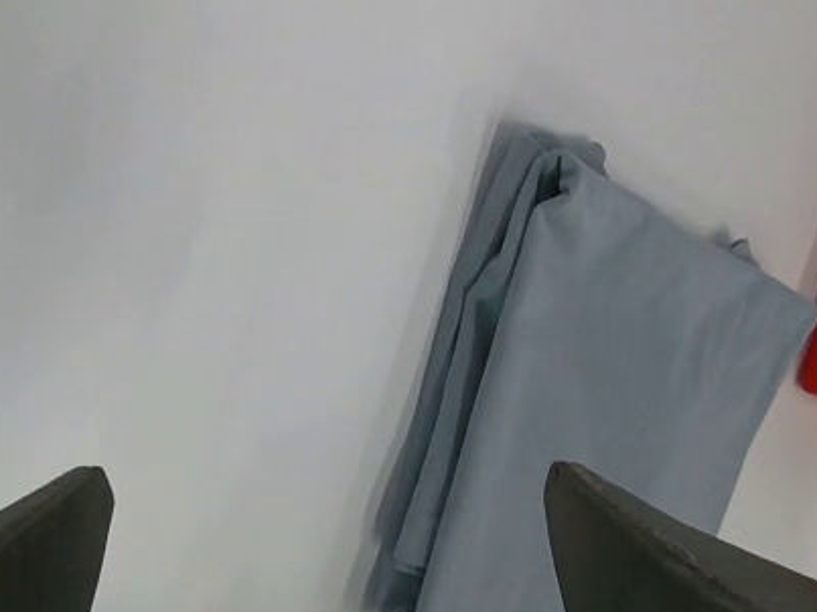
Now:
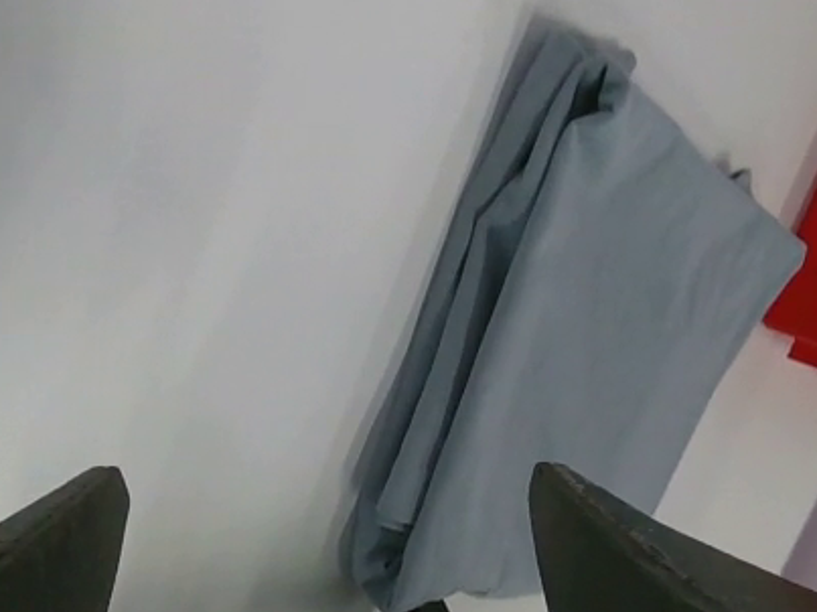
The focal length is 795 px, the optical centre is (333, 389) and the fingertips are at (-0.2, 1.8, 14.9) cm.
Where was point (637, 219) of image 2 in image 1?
[622, 287]
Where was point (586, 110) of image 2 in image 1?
[549, 195]
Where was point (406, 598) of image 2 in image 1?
out of view
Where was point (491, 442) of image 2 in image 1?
[494, 491]
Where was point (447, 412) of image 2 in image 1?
[450, 462]
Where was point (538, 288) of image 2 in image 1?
[523, 349]
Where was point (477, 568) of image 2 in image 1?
out of view
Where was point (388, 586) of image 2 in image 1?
out of view
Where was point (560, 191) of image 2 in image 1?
[533, 265]
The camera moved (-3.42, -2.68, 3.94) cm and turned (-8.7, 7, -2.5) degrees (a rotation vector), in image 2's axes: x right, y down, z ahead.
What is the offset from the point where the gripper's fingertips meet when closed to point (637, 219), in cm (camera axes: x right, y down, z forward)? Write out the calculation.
In image 1: (622, 287)
Lens distortion: small
Corrected for the turn = (622, 287) rotated by (8.7, -7, 2.5) degrees = (530, 178)
Shift in x = 530 − 637 = -107 px
Pixels from centre = 530 − 333 = 197 px
Depth = (focal length × move right − pixels from centre × move ahead) ÷ shift = (795 × (-3.42) − 197 × 3.94) ÷ (-107) = (-2718.9 − 776.18) ÷ (-107) = -3495.08 ÷ (-107) = 32.7 cm
Right of the camera = (x − centre x) × depth ÷ focal length = (637 − 333) × 32.7 ÷ 795 = 12.5 cm
Down from the camera = (y − centre y) × depth ÷ focal length = (219 − 389) × 32.7 ÷ 795 = -7.0 cm
From the fingertips = (right, down, depth) − fingertips = (12.5, -7.0, 32.7) − (-0.2, 1.8, 14.9) = (12.7, -8.8, 17.8) cm
Is that point where the fingertips would close? no
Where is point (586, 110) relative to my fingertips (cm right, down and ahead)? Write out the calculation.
In image 1: (549, 195)
Lens distortion: small
Corrected for the turn = (549, 195) rotated by (8.7, -7, 2.5) degrees = (466, 76)
Shift in x = 466 − 586 = -120 px
Pixels from centre = 466 − 333 = 133 px
Depth = (focal length × move right − pixels from centre × move ahead) ÷ shift = (795 × (-3.42) − 133 × 3.94) ÷ (-120) = (-2718.9 − 524.02) ÷ (-120) = -3242.92 ÷ (-120) = 27.0 cm
Right of the camera ≈ 8.7 cm
Down from the camera ≈ -9.6 cm
From the fingertips = (right, down, depth) − fingertips = (8.7, -9.6, 27.0) − (-0.2, 1.8, 14.9) = (8.9, -11.4, 12.1) cm
Is that point where the fingertips would close? no
